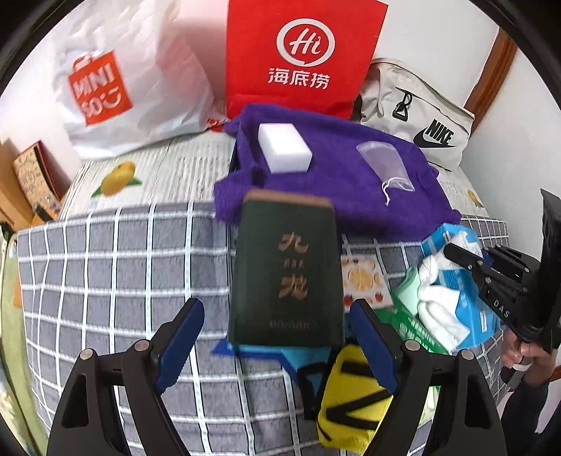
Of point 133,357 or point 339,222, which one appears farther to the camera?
point 339,222

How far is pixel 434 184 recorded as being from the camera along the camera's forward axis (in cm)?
29.0

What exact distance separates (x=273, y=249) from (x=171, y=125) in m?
0.244

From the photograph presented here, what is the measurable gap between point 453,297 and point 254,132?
1.128 ft

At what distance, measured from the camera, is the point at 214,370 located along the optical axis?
156mm

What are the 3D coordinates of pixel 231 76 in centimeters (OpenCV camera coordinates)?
(-7.0, -25.7, 25.4)

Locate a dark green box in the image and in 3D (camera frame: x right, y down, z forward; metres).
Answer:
(286, 270), at (0.006, 0.018, 0.144)

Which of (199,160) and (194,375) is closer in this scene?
(194,375)

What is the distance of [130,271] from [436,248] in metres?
0.356

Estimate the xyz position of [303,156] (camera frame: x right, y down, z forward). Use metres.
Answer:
(0.032, -0.108, 0.250)

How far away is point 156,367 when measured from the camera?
0.060m

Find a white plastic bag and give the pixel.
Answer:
(123, 81)

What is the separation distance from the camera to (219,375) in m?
0.154

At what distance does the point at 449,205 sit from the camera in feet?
0.861

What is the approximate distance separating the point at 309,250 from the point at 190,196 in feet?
0.535

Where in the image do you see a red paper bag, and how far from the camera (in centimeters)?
(298, 60), 23.3 centimeters

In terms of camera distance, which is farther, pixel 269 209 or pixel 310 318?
pixel 269 209

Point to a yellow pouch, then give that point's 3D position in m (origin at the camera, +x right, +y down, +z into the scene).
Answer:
(351,396), at (0.063, 0.130, 0.142)

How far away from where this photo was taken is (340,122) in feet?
1.032

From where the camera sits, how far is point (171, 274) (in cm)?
18.4

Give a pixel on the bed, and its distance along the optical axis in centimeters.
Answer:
(105, 274), 17.1 centimeters

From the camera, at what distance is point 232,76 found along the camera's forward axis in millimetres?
252
